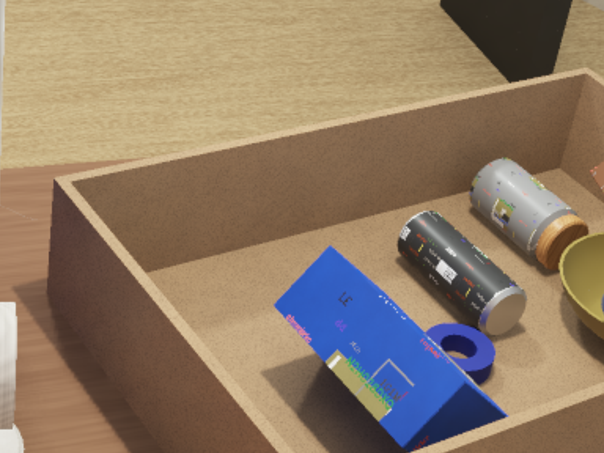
Prompt: Can you tell how far the can near <461, 272> is from the camera? I need it in m. No need to be exact.
Response: Roughly 1.3 metres.

Prompt: Estimate how far from the lens the spot at pixel <376, 436> is. I need it in m. No need to be exact.
Response: Roughly 1.2 metres.

Prompt: Which lies at the greater depth: the spot at pixel <571, 191> or the spot at pixel <41, 416>?
Response: The spot at pixel <571, 191>.

